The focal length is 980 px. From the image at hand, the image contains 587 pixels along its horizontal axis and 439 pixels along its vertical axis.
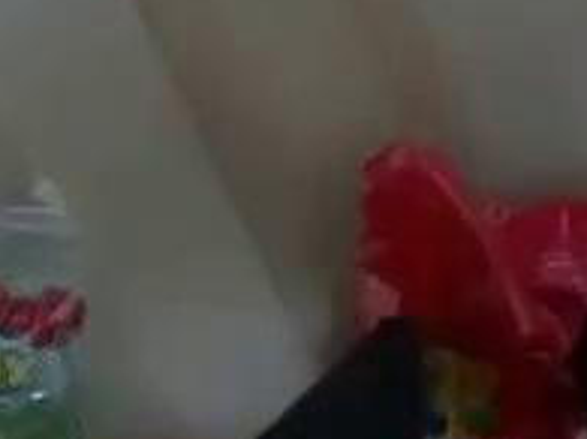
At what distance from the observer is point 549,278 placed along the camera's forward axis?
0.107 metres

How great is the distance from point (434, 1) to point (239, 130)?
26mm

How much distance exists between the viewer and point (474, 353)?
0.106m

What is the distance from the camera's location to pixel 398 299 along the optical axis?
108 mm

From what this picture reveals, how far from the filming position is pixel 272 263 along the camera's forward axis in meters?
0.115

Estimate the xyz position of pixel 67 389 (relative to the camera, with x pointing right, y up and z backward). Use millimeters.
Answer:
(-25, -19, -115)

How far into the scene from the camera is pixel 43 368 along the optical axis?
11.4 cm

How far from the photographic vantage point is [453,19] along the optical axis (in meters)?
0.107

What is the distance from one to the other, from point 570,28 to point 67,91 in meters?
0.056

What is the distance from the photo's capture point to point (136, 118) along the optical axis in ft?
0.351

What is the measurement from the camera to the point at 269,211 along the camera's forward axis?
0.370 feet

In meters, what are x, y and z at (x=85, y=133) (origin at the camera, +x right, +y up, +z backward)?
(-0.022, 0.009, -0.107)

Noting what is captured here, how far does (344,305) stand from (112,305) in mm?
27

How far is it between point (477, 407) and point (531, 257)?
1.8 cm

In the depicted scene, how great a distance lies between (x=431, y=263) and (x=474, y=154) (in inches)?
0.60

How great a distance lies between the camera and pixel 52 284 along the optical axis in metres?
0.112

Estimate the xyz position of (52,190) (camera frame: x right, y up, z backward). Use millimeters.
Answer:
(-26, 3, -109)

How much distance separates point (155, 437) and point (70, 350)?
0.015 metres
